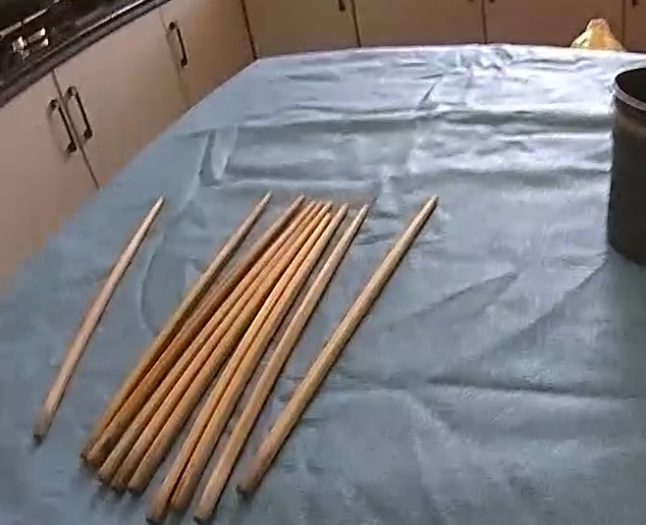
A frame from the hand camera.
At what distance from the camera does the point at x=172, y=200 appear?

50.4 cm.

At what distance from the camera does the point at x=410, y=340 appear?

30.7 cm.

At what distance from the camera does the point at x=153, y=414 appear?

30.7 cm.

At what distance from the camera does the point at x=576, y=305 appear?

29.9 cm.

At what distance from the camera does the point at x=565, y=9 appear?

138.2 cm.

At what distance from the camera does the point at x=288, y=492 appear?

25.1 cm.

